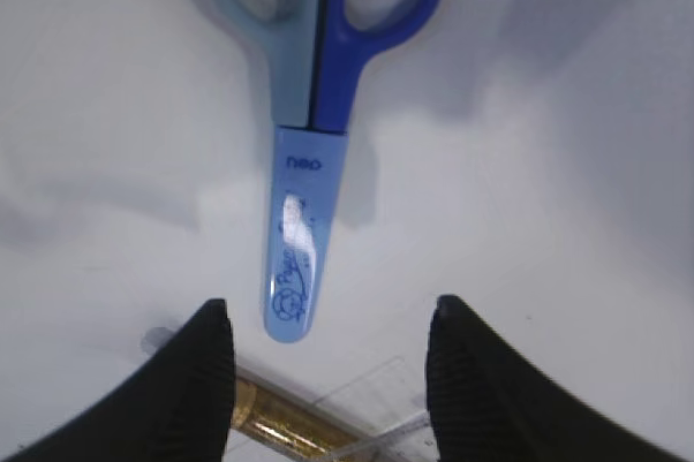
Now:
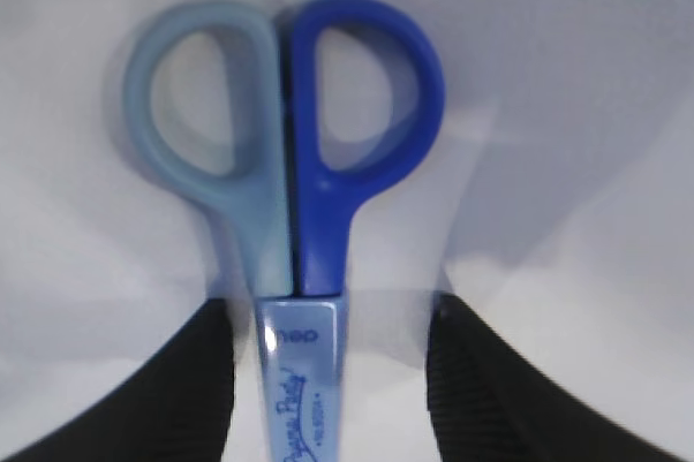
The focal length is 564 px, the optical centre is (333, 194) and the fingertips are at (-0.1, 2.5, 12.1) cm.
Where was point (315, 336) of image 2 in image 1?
[318, 166]
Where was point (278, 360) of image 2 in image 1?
[286, 182]
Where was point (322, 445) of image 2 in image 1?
[309, 267]
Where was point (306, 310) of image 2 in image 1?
[314, 142]
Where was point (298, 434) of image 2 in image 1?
[291, 254]
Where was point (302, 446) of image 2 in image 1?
[294, 265]
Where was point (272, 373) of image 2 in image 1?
[279, 194]
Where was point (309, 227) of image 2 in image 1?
[326, 72]
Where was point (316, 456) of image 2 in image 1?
[303, 277]
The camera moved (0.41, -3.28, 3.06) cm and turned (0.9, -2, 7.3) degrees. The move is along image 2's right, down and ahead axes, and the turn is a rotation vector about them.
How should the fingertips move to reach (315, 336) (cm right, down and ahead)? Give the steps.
Match in image 1: (318, 166)
Lens distortion: small
Corrected for the turn = (318, 166) rotated by (-0.9, 2, -7.3) degrees = (335, 176)
Disparity in y = 176 − 336 = -160 px
Pixels from centre = 176 − 194 = -18 px
Depth = (focal length × move down − pixels from centre × move ahead) ÷ disparity = (564 × (-3.28) − (-18) × 3.06) ÷ (-160) = (-1849.92 − (-55.08)) ÷ (-160) = -1794.84 ÷ (-160) = 11.2 cm
Right of the camera = (x − centre x) × depth ÷ focal length = (315 − 333) × 11.2 ÷ 564 = -0.4 cm
Down from the camera = (y − centre y) × depth ÷ focal length = (336 − 194) × 11.2 ÷ 564 = 2.8 cm
Offset = (right, down, depth) − fingertips = (-0.4, 2.8, 11.2) − (-0.1, 2.5, 12.1) = (-0.3, 0.3, -0.9) cm
Between the fingers? yes
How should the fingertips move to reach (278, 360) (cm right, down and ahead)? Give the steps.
Match in image 1: (286, 182)
Lens distortion: small
Corrected for the turn = (286, 182) rotated by (-0.9, 2, -7.3) degrees = (305, 196)
Disparity in y = 196 − 360 = -164 px
Pixels from centre = 196 − 194 = 2 px
Depth = (focal length × move down − pixels from centre × move ahead) ÷ disparity = (564 × (-3.28) − 2 × 3.06) ÷ (-164) = (-1849.92 − 6.12) ÷ (-164) = -1856.04 ÷ (-164) = 11.3 cm
Right of the camera = (x − centre x) × depth ÷ focal length = (278 − 333) × 11.3 ÷ 564 = -1.1 cm
Down from the camera = (y − centre y) × depth ÷ focal length = (360 − 194) × 11.3 ÷ 564 = 3.3 cm
Offset = (right, down, depth) − fingertips = (-1.1, 3.3, 11.3) − (-0.1, 2.5, 12.1) = (-1.0, 0.8, -0.8) cm
Between the fingers? yes
